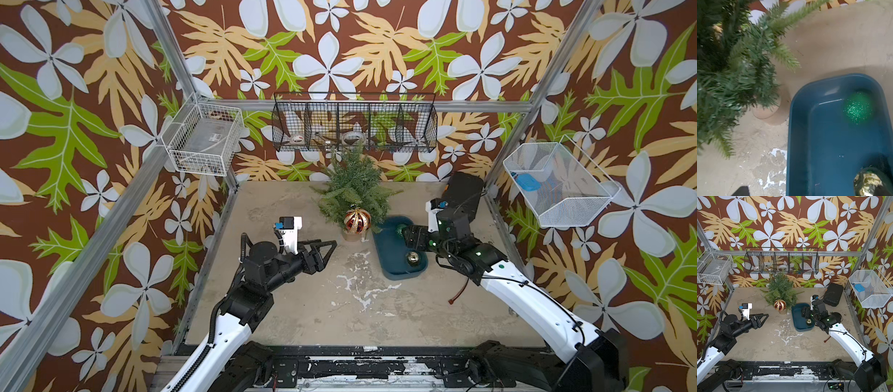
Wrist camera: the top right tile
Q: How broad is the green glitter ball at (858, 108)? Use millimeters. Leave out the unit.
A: 54
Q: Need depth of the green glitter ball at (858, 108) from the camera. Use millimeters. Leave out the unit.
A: 276
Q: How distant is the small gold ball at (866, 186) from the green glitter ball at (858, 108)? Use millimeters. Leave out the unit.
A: 115
